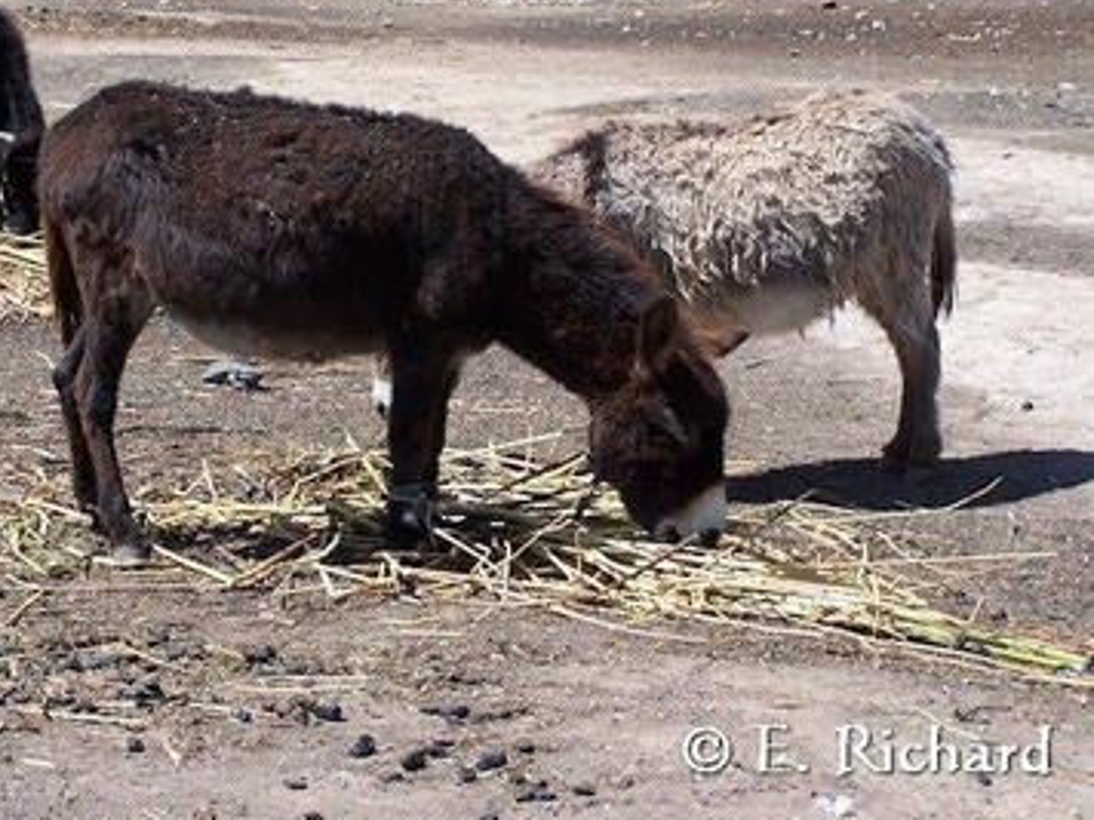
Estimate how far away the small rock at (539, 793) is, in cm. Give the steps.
Endpoints: (515, 793), (555, 792)
Real size ≈ 9.3 cm
Size in pixels = √((555 - 515)² + (793 - 792)²) = 40 px
Focal length ≈ 2330 px
Distance = focal length · real size / size in pixels = 2330 · 9.3 / 40 = 541.7 cm
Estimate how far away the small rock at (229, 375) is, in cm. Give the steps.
Endpoints: (204, 369), (263, 379)
Real size ≈ 26.1 cm
Size in pixels = √((263 - 204)² + (379 - 369)²) = 60 px
Distance = focal length · real size / size in pixels = 2330 · 26.1 / 60 = 1013.5 cm
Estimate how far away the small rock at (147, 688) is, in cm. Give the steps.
Endpoints: (123, 697), (160, 681)
Real size ≈ 10.2 cm
Size in pixels = √((160 - 123)² + (697 - 681)²) = 40 px
Distance = focal length · real size / size in pixels = 2330 · 10.2 / 40 = 594.1 cm
